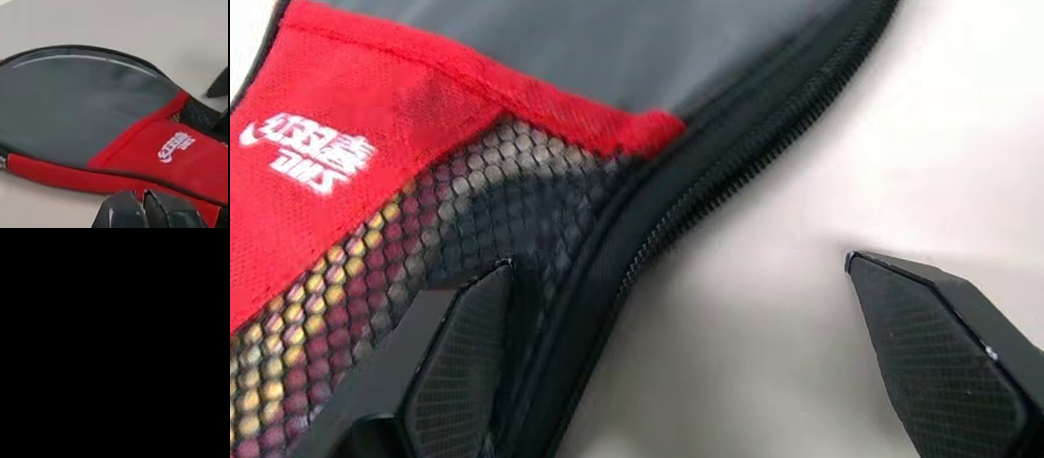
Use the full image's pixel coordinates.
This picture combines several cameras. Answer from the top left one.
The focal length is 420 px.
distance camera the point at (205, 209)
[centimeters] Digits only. 24.4
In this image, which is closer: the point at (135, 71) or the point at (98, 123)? point at (98, 123)
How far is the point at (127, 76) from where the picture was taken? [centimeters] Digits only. 39.9
